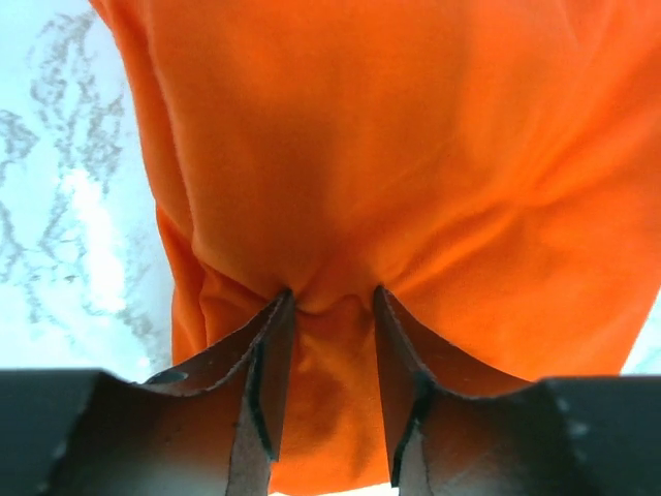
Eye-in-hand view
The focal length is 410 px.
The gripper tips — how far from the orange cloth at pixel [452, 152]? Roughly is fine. 7cm
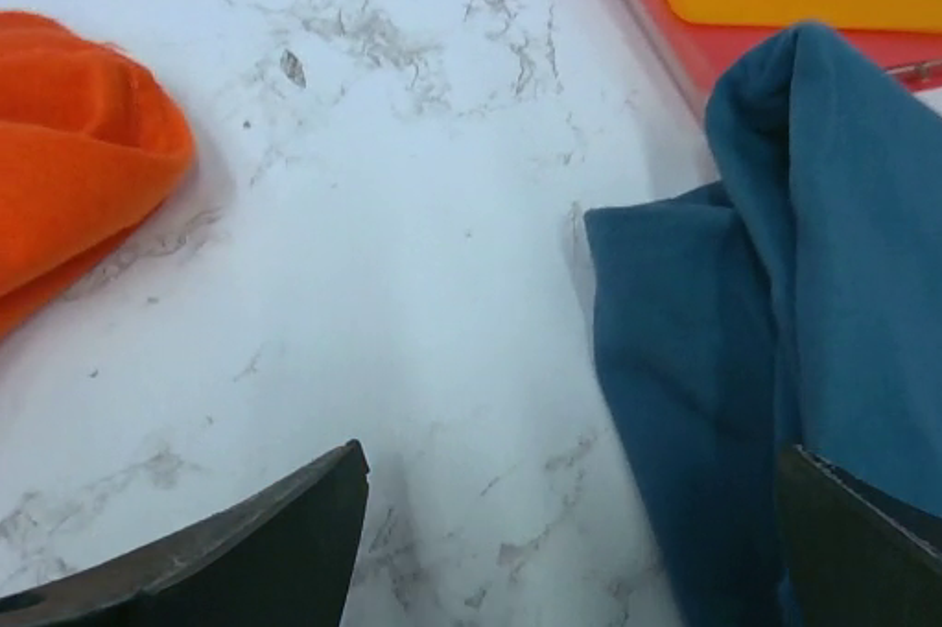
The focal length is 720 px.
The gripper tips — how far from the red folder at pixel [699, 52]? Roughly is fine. 15cm
